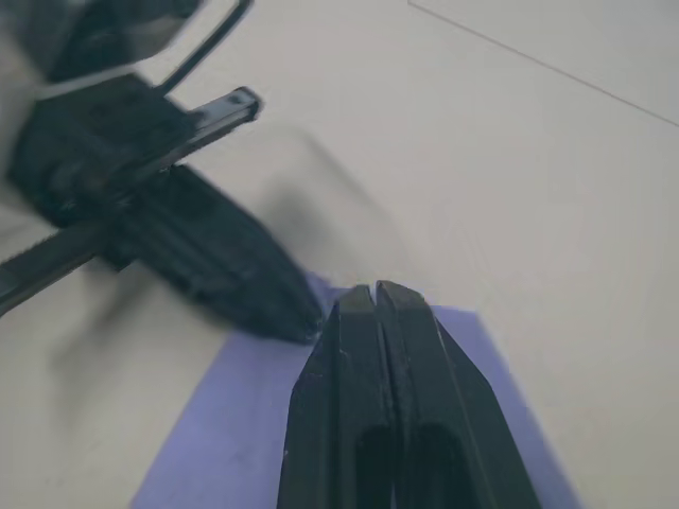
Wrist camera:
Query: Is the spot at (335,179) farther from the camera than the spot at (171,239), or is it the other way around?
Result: the spot at (335,179)
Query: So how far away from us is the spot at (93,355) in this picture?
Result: 5.5 inches
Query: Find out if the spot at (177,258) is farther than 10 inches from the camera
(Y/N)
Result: N
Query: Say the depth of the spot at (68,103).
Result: 4.5 inches
